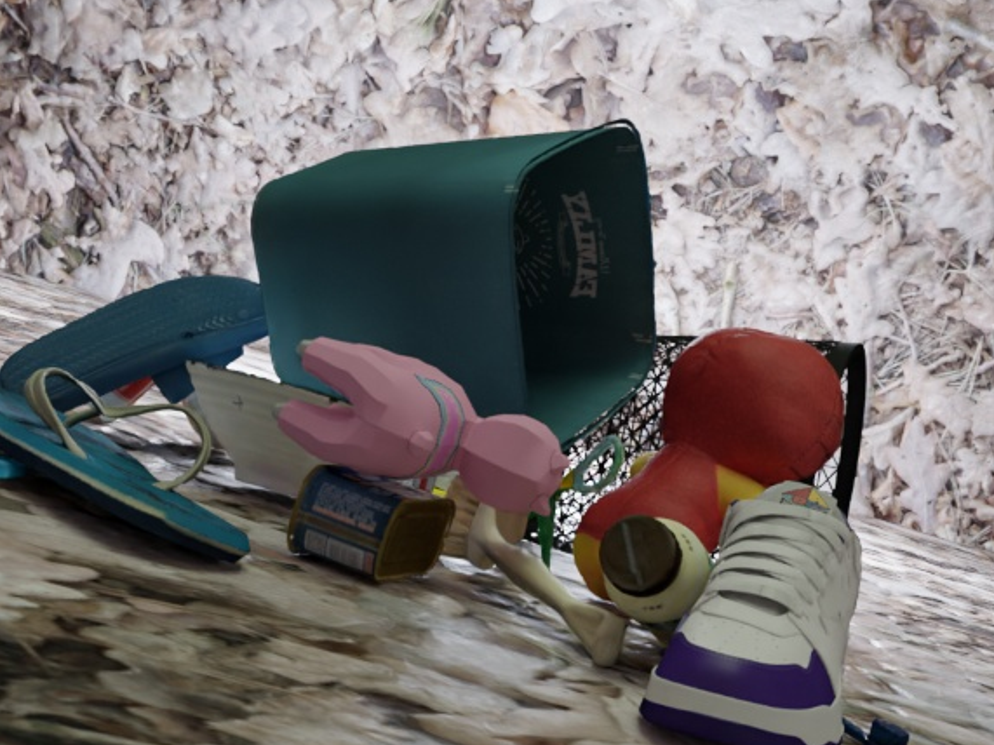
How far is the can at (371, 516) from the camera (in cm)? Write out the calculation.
Edges: (293, 504), (440, 553)
Physical size across the view ≈ 8.9 cm
Apparent size = √((440 - 293)² + (553 - 504)²) = 155 px
Focal length ≈ 1600 px
Distance = focal length × physical size / apparent size = 1600 × 8.9 / 155 = 91.9 cm
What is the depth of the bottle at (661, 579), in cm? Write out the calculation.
Edges: (599, 563), (712, 563)
Physical size across the view ≈ 6.2 cm
Apparent size = 712 - 599 = 113 px
Distance = focal length × physical size / apparent size = 1600 × 6.2 / 113 = 87.8 cm
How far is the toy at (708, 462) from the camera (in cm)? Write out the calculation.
Edges: (769, 332), (610, 600)
Physical size across the view ≈ 20.1 cm
Apparent size = √((769 - 610)² + (600 - 332)²) = 312 px
Distance = focal length × physical size / apparent size = 1600 × 20.1 / 312 = 103.1 cm
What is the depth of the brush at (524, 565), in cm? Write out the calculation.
Edges: (454, 512), (621, 651)
Physical size across the view ≈ 12.8 cm
Apparent size = √((621 - 454)² + (651 - 512)²) = 217 px
Distance = focal length × physical size / apparent size = 1600 × 12.8 / 217 = 94.4 cm
